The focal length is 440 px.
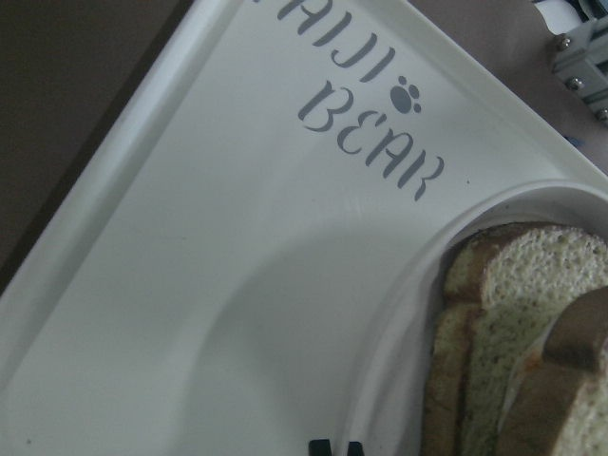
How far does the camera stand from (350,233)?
0.22 metres

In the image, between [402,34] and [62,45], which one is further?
[402,34]

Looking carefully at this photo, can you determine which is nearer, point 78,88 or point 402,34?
point 78,88

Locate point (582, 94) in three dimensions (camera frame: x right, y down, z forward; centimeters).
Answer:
(18.5, -9.1, 29.3)

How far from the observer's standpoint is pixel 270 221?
0.659 ft

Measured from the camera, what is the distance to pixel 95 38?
0.18 meters

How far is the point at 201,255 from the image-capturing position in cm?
18.7

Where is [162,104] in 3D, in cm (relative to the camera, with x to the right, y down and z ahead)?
(-6.0, -5.3, 18.6)

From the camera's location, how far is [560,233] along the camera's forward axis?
6.98 inches

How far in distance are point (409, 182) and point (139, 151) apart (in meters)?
0.14

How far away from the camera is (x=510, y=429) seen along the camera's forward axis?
137 millimetres

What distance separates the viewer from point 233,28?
0.665 ft

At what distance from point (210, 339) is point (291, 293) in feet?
0.13

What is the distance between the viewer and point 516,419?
0.14 meters

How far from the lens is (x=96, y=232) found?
0.17 m

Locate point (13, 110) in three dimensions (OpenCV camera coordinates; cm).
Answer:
(-10.9, -4.5, 16.5)

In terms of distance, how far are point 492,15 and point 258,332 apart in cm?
23.6

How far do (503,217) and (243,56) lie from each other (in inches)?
5.45

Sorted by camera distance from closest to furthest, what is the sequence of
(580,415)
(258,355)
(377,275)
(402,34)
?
1. (580,415)
2. (258,355)
3. (377,275)
4. (402,34)

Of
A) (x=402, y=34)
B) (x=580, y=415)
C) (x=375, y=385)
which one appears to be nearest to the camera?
(x=580, y=415)

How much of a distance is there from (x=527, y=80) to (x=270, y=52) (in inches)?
6.76

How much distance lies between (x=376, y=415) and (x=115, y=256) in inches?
4.63
